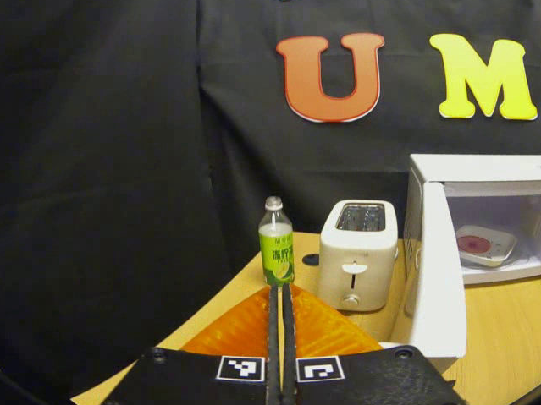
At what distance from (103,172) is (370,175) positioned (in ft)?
2.262

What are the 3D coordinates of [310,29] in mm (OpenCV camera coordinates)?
(106, -549, 608)

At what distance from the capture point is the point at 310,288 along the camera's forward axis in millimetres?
489

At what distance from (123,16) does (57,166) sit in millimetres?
477

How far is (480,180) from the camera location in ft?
0.987

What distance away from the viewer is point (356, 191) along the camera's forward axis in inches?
27.74

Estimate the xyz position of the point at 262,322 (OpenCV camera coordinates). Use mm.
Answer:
(-4, 62, 112)

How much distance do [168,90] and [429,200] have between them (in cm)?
69.4

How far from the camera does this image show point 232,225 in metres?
0.870

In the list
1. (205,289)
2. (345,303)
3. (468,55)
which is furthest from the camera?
(205,289)

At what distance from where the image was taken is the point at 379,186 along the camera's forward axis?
2.241 feet

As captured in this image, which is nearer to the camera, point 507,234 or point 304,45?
point 507,234

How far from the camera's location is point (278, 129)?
717 mm

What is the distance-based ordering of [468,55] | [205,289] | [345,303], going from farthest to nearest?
[205,289] → [468,55] → [345,303]

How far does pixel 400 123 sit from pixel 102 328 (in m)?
1.086

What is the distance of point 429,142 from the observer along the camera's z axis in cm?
62.0

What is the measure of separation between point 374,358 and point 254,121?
733mm

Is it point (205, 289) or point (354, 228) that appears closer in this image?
point (354, 228)

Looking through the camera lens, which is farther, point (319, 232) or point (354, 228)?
point (319, 232)

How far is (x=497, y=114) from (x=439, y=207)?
0.581 metres

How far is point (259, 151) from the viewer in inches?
29.41

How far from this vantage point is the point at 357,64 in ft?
1.982

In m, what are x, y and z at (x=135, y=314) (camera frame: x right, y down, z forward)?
(-0.414, 0.402, 0.694)
